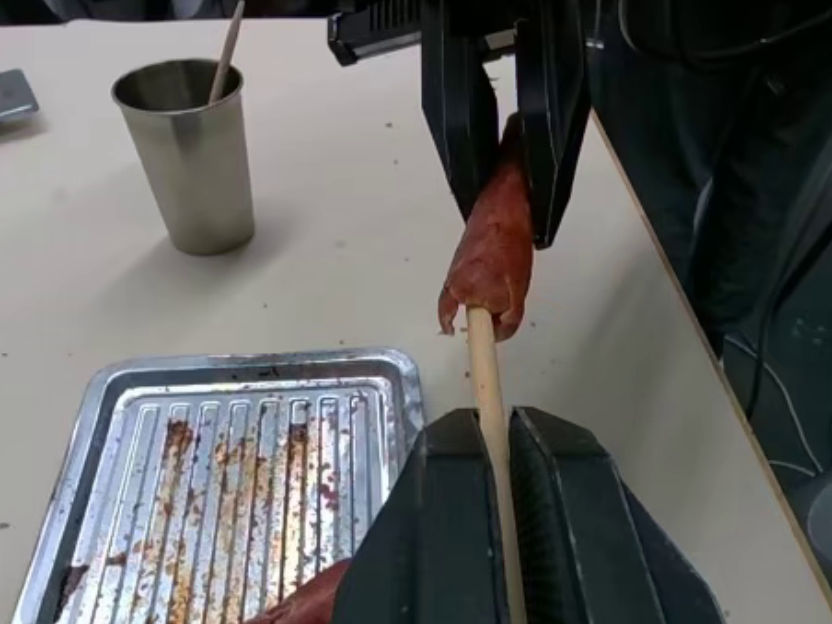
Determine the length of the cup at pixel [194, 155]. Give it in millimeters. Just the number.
99

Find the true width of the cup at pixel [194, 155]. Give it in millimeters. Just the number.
51

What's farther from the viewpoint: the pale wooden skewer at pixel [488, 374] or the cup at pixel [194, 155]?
cup

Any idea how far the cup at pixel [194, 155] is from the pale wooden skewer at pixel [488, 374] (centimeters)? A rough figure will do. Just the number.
30

